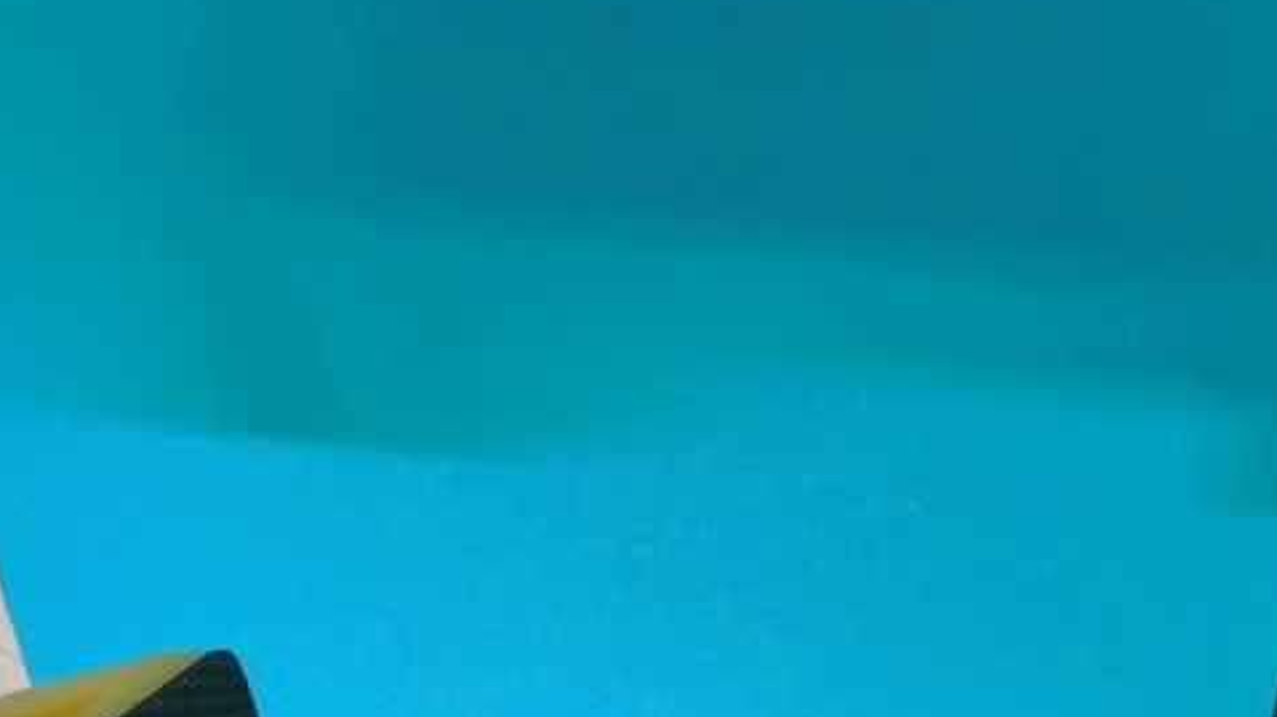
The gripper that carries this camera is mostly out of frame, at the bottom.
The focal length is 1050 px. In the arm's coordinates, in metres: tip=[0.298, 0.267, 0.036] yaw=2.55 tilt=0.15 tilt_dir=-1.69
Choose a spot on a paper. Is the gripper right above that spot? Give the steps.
Paper: at (761, 331)
Spot straight below the gripper: (777, 552)
Gap right in the picture ≈ -0.001 m
Gap up in the picture ≈ 0.026 m
Picture right, in the arm's axes = (cos(yaw), sin(yaw)) = (cos(2.55), sin(2.55)) = (-0.830, 0.558)
Picture up, in the arm's axes = (-sin(yaw), cos(yaw)) = (-0.558, -0.830)
Move = gap right * picture right + gap up * picture up = -0.001 * (-0.830, 0.558) + 0.026 * (-0.558, -0.830) = (-0.014, -0.022) m
Goal = tip + move = (0.298, 0.267) + (-0.014, -0.022) = (0.284, 0.245) m
Length of the move = sqrt((-0.014)^2 + (-0.022)^2) = 0.026 m
Lined up (within 0.02 m)? 0.026 >= 0.02, so no
